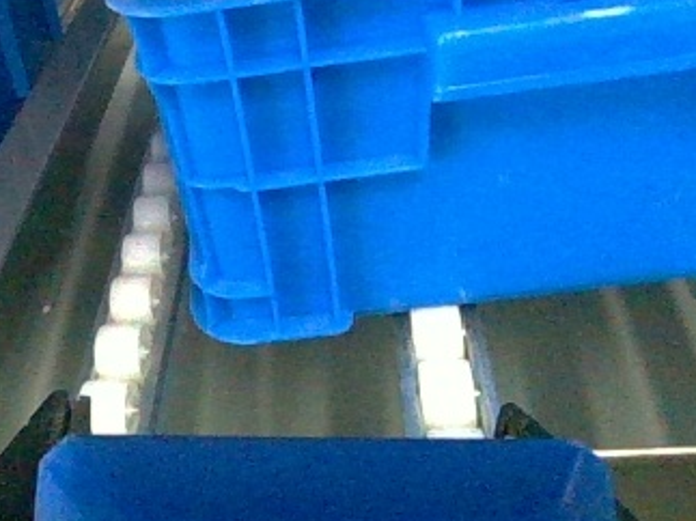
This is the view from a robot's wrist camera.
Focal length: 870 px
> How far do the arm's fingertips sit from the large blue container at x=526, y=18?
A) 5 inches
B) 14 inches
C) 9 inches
C) 9 inches
